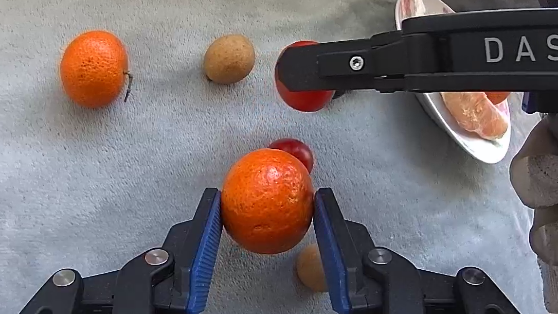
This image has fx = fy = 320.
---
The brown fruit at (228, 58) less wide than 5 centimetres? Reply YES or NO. YES.
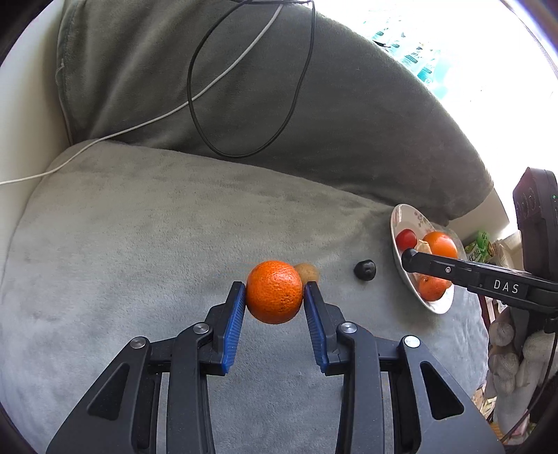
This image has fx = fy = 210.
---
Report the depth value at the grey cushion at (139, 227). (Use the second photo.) Approx. 15.8 centimetres.
